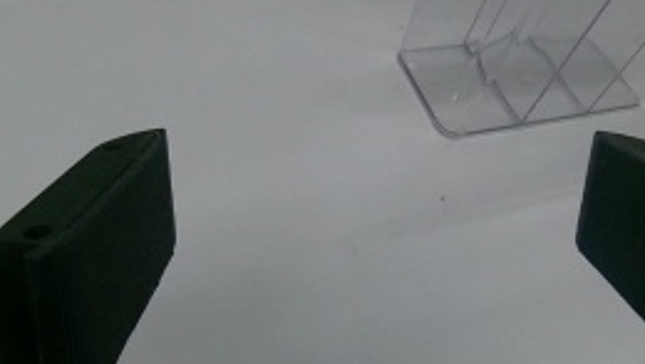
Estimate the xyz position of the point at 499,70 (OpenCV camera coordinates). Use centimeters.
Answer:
(7.2, -4.5, 21.3)

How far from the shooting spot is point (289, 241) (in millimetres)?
202

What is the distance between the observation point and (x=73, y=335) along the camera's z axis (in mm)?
71

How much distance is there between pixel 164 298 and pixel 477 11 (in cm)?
15.9

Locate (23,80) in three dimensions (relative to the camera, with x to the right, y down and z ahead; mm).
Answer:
(-124, -42, 225)

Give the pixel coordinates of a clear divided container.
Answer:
(561, 18)

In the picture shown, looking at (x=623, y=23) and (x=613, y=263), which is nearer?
(x=613, y=263)

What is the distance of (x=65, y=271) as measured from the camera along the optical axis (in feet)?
0.223

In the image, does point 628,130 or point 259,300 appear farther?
point 628,130

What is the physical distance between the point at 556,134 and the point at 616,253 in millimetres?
179

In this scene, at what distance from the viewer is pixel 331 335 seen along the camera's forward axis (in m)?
0.185

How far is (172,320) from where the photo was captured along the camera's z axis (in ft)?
0.588

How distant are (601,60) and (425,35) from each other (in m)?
0.079

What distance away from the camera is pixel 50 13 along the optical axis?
25.0 centimetres

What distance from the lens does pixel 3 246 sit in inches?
2.68

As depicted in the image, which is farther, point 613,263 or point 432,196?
point 432,196

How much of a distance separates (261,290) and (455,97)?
0.415 feet

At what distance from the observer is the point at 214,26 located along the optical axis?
0.264 m
